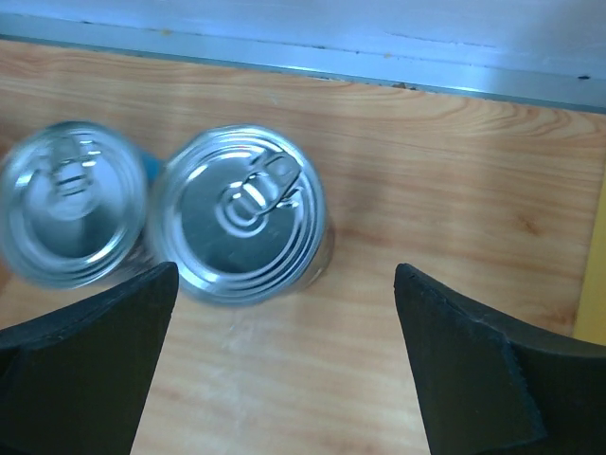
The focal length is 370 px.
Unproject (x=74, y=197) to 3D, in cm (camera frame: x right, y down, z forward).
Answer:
(-11.4, -1.4, 18.5)

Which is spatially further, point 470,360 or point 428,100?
point 428,100

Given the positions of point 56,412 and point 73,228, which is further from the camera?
point 73,228

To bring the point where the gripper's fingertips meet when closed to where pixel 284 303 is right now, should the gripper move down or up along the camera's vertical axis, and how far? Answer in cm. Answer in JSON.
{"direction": "down", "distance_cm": 3.8}

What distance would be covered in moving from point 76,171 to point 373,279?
0.195m

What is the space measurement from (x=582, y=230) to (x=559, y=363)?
249mm

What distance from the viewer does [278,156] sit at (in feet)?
0.564

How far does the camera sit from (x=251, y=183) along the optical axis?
0.566 feet

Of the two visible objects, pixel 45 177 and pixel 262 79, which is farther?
pixel 262 79

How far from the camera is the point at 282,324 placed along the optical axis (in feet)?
0.877

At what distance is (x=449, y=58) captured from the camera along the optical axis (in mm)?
292

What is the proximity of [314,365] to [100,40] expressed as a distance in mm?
347

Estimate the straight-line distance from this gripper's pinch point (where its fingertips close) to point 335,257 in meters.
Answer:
0.124

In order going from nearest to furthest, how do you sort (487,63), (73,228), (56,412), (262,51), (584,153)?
(56,412), (73,228), (584,153), (487,63), (262,51)

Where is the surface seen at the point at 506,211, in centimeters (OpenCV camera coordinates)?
(14.5, -0.9, 25.8)

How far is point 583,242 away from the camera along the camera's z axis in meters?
0.248

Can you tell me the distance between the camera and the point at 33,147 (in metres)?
0.188

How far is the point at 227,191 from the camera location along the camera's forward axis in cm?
17.3

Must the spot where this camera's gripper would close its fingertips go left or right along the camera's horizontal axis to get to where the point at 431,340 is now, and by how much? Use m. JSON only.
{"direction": "right", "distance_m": 0.045}

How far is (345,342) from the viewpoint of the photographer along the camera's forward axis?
260 millimetres

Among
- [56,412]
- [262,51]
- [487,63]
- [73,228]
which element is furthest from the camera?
[262,51]

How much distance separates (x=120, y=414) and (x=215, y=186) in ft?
0.331

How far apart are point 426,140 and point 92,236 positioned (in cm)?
22.7

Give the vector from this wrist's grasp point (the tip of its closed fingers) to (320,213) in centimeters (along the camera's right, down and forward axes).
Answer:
(1.5, -2.5, 1.5)

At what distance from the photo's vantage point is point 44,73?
32.5 centimetres

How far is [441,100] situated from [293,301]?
18.7 centimetres

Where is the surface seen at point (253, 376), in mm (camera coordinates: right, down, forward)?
(-34, 109, 265)
